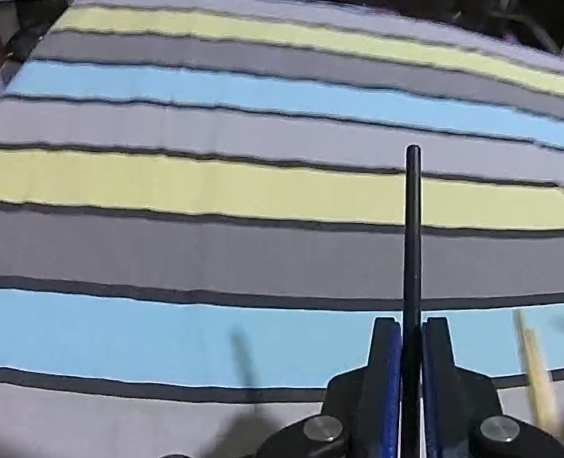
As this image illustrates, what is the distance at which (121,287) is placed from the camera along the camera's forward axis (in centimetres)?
24.6

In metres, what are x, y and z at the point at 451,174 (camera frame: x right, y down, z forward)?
(0.120, -0.039, 0.333)

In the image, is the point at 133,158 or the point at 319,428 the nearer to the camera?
the point at 319,428

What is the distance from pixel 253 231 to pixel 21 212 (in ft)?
0.475

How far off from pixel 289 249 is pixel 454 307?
9.8 centimetres

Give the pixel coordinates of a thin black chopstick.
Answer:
(413,238)

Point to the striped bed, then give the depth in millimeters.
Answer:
(182, 158), 310 millimeters

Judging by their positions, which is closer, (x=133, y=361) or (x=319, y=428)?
(x=319, y=428)

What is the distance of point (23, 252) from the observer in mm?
249

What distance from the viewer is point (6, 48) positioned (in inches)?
47.97

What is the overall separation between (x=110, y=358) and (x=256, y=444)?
0.080m

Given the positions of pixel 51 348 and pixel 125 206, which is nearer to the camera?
pixel 51 348

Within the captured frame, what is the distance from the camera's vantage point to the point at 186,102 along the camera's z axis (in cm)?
34.7

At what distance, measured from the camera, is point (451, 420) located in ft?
0.258

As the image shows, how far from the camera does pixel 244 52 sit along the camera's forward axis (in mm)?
404

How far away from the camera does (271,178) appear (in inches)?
12.15

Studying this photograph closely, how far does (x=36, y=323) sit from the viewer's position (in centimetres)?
22.5

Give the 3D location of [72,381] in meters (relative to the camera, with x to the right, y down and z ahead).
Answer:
(-0.103, 0.071, 0.211)

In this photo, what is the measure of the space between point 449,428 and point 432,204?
0.250 m
